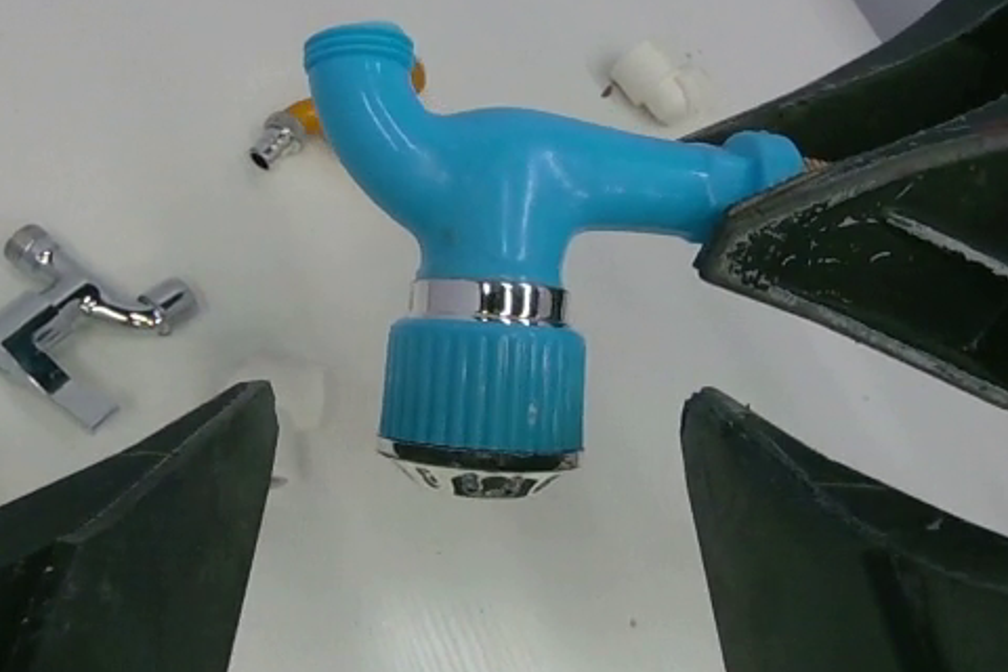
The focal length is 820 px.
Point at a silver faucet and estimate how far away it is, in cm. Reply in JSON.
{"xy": [17, 339], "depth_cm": 33.4}
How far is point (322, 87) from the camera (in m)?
0.144
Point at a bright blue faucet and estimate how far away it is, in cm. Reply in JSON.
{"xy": [492, 187], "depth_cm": 13.9}
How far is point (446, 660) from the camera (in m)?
0.367
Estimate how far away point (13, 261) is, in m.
0.365
